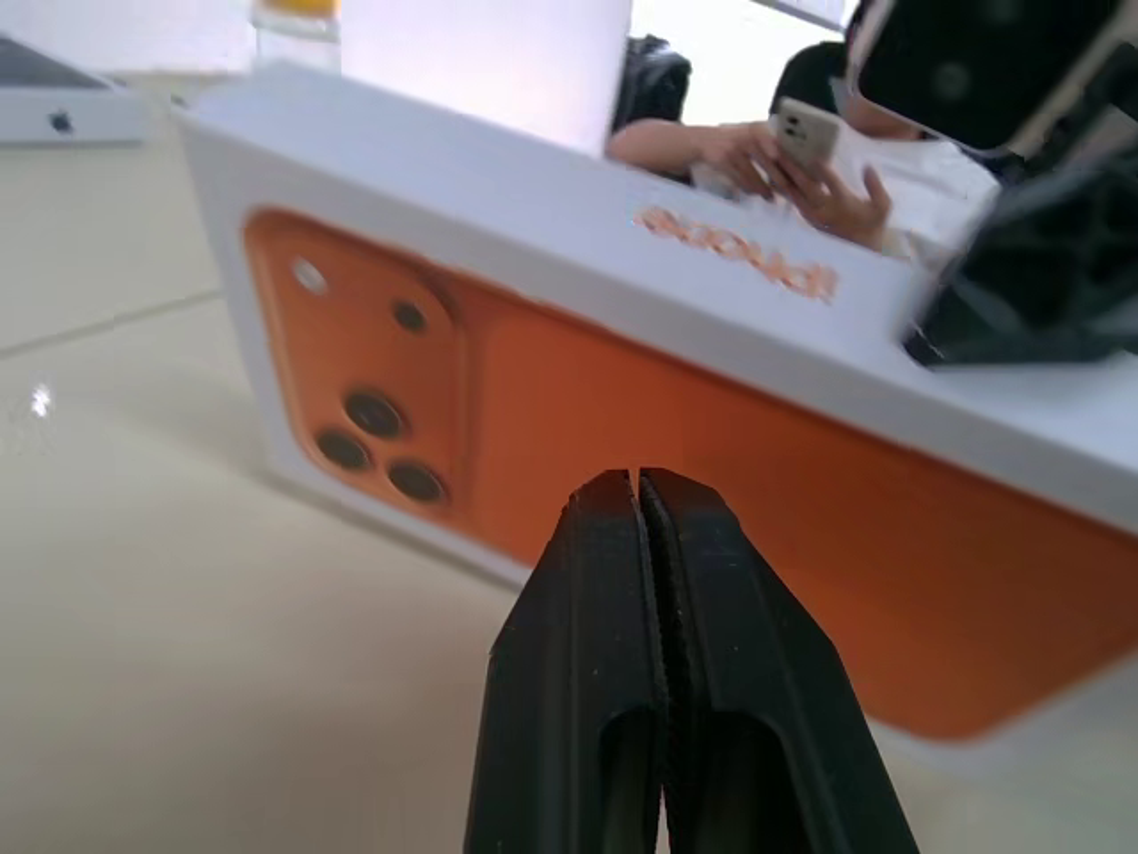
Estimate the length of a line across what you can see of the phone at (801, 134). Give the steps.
Real size ~ 6.7 cm
Edge pixels: (778, 125), (834, 147)
Size in the image = sqrt((834 - 778)**2 + (147 - 125)**2) = 60 px
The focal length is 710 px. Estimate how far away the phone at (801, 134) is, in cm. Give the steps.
Distance from the camera = focal length * real size / size in the image = 710 * 6.7 / 60 = 79.3 cm
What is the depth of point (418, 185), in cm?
11.0
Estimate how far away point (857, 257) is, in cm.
11.3
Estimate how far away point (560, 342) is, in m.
0.114
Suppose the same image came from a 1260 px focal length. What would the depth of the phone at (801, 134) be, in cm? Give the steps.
Distance from the camera = focal length * real size / size in the image = 1260 * 6.7 / 60 = 140.7 cm
